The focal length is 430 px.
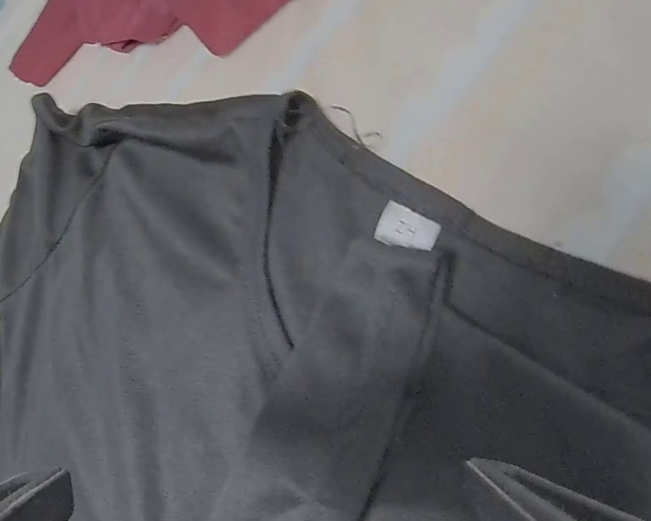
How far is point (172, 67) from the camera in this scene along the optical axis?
25.0 centimetres

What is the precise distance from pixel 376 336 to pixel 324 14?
0.527 feet

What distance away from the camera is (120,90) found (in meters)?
0.276

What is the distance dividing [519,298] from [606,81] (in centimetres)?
8.3

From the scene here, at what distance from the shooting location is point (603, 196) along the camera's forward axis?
123 millimetres

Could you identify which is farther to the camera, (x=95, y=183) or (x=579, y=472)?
(x=95, y=183)

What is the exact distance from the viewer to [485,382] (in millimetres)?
119

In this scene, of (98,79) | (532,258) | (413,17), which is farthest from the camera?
(98,79)

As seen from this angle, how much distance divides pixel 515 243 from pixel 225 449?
12.2 centimetres

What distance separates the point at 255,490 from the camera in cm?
13.8

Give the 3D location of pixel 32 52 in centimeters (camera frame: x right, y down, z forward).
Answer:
(-27.7, -20.6, 32.8)

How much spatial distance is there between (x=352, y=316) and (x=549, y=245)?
66mm

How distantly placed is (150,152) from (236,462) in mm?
167

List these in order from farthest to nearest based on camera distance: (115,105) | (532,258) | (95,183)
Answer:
(115,105) → (95,183) → (532,258)

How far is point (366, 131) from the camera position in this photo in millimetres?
168

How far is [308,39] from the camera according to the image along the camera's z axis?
0.198 m

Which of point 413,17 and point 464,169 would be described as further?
point 413,17

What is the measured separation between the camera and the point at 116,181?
224 mm

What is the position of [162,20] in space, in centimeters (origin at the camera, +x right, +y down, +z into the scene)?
(-10.5, -16.4, 25.2)

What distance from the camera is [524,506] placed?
0.238 ft

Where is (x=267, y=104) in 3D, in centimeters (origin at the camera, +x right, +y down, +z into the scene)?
(-2.4, -6.8, 17.9)

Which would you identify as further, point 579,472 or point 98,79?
point 98,79

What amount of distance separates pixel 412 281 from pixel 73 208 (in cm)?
21.1
